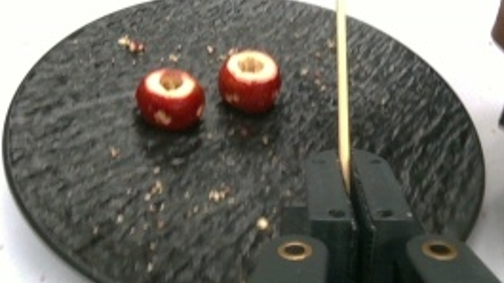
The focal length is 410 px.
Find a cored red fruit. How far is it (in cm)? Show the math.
Location: (170, 95)
Edges: (137, 99), (204, 99)
Size in the image = 204 - 137 = 67 px
Physical size ~ 2.8 cm
Distance from the camera = focal length * physical size / size in the image = 410 * 2.8 / 67 = 17.1 cm
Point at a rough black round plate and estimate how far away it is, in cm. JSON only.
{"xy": [145, 200], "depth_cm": 15.8}
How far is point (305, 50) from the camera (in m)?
0.25
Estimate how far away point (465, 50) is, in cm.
30.6
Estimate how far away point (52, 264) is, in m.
0.15
